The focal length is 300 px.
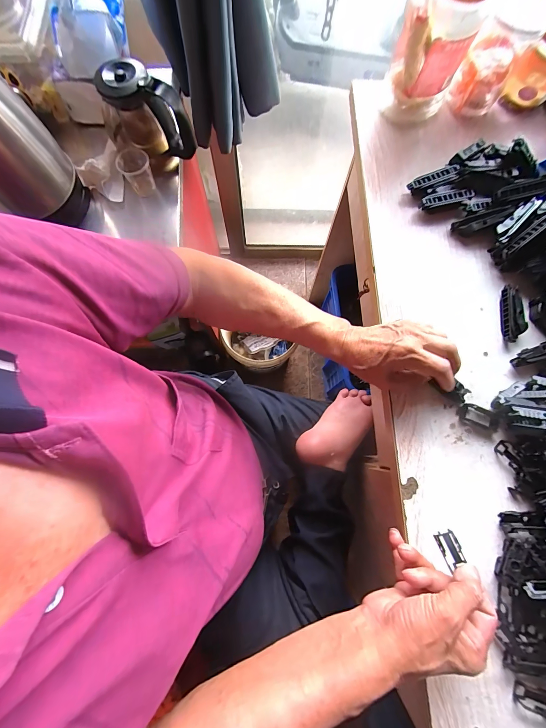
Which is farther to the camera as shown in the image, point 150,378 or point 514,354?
point 514,354

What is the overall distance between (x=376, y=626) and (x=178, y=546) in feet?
0.634

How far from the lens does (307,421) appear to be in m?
0.586

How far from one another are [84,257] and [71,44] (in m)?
0.519

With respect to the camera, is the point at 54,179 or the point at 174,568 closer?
the point at 174,568

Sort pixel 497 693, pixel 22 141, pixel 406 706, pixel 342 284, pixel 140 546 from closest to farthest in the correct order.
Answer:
pixel 140 546
pixel 497 693
pixel 406 706
pixel 22 141
pixel 342 284

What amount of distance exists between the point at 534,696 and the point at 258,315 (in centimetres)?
51.4

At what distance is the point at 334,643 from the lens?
0.270 m

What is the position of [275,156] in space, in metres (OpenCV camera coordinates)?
(0.009, -0.890, 1.276)

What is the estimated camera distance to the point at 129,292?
274mm

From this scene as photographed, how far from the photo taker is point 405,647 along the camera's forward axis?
248mm

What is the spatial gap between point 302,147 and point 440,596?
147.8cm

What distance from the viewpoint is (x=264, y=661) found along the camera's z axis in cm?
28.3

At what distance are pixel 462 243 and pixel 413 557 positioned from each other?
42.9 cm

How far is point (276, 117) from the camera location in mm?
1096

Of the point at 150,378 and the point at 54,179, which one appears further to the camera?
the point at 54,179

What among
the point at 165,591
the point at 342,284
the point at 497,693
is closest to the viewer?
the point at 165,591

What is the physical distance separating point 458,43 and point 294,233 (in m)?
0.967

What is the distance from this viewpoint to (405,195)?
0.465m

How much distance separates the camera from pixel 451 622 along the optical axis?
0.249 meters

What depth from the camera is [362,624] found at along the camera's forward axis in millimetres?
276

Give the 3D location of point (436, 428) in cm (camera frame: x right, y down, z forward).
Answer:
(20.9, 8.2, 37.9)

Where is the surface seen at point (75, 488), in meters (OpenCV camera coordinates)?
(-0.115, 0.072, 0.173)
